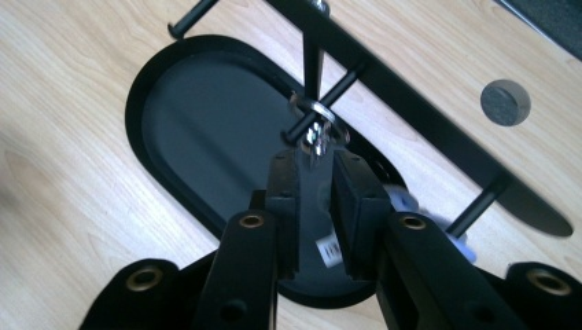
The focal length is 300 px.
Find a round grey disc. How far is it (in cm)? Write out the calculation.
Location: (504, 102)
Opposite edges: (487, 84), (523, 120)
Span in pixels = √((523 − 487)² + (120 − 84)²) = 51 px
Actual span ≈ 5.0 cm
Distance = focal length × actual span ÷ span in pixels = 300 × 5.0 ÷ 51 = 29.4 cm
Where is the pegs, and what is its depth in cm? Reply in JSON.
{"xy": [336, 88], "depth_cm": 11.6}
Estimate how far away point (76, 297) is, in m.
0.28
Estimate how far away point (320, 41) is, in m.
0.12
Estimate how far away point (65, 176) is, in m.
0.30
